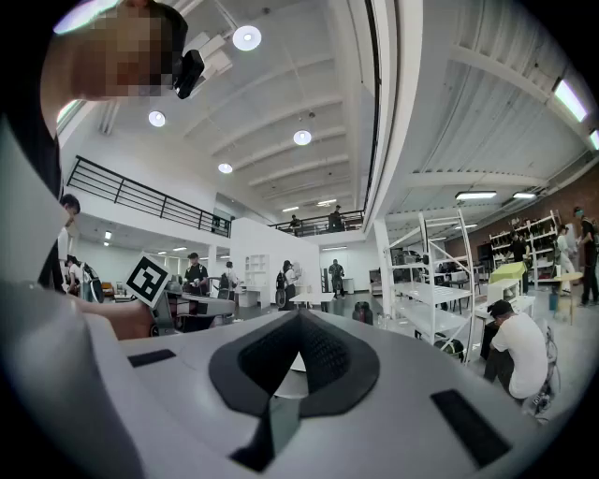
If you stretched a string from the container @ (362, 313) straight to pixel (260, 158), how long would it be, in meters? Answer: ~6.771 meters.
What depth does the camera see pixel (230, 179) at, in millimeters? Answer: ~6431 millimeters.
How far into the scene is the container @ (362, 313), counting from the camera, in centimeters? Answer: ~78.1 centimeters.
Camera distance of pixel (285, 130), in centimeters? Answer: ~455.8 centimeters.
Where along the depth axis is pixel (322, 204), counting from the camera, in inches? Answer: ~358.2 inches.
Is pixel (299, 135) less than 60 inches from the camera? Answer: No.
